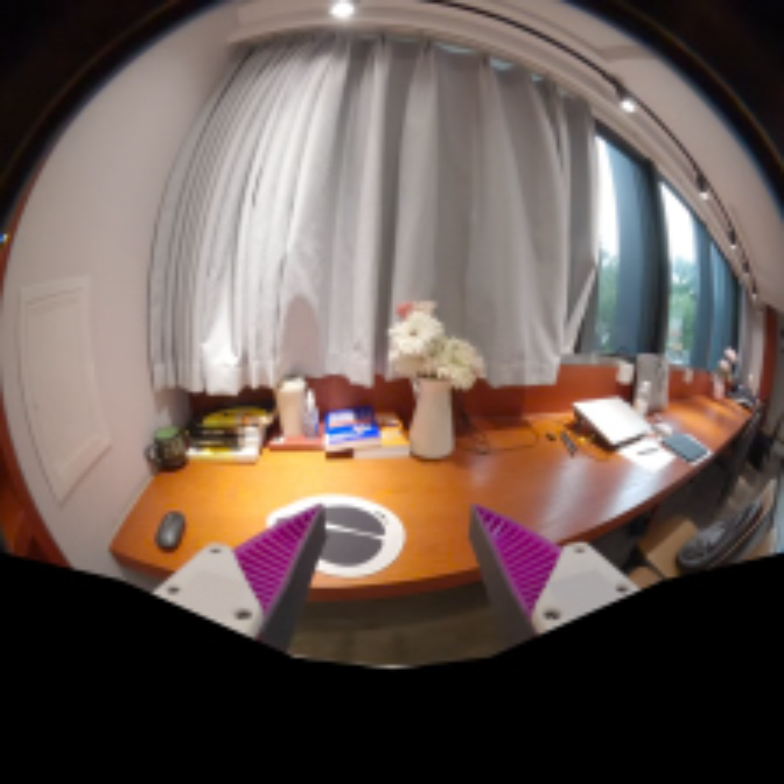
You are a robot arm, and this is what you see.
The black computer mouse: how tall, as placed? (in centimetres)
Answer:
2.8 centimetres
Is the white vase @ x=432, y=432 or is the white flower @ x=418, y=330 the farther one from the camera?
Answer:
The white vase
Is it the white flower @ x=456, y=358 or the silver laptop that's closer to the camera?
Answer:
The white flower
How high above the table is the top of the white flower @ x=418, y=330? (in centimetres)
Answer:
36.3 centimetres
